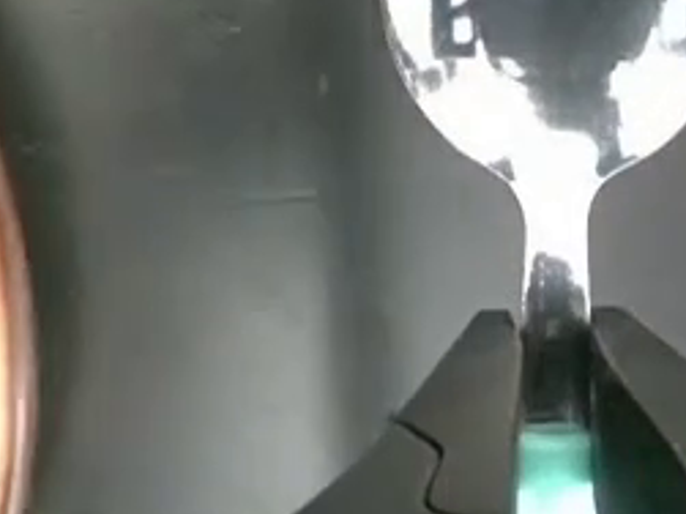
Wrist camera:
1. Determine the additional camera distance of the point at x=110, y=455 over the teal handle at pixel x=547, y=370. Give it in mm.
86
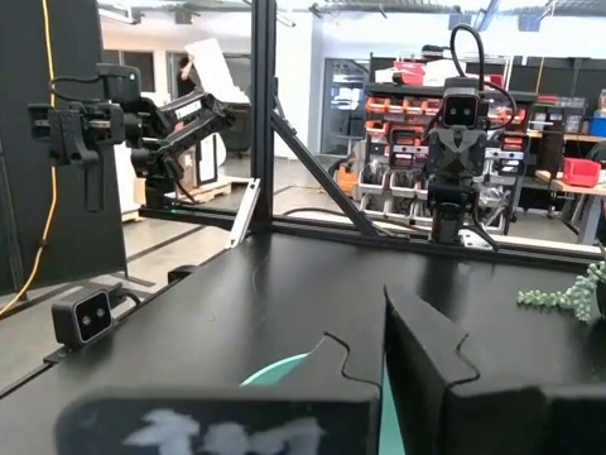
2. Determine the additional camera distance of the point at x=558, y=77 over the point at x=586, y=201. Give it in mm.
1037
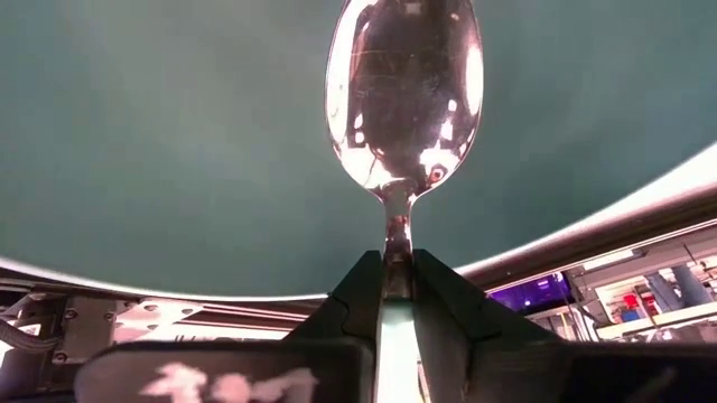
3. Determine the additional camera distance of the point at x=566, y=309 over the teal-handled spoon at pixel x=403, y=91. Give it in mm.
2148
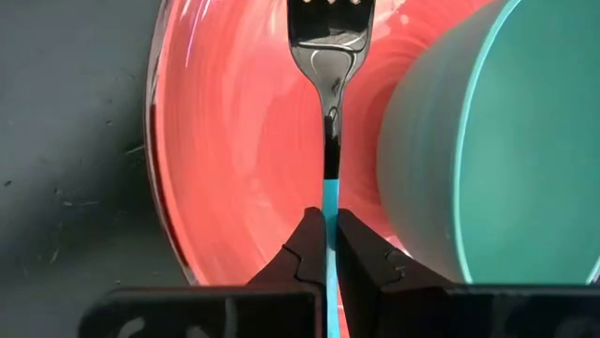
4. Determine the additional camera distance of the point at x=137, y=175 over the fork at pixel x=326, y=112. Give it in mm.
34
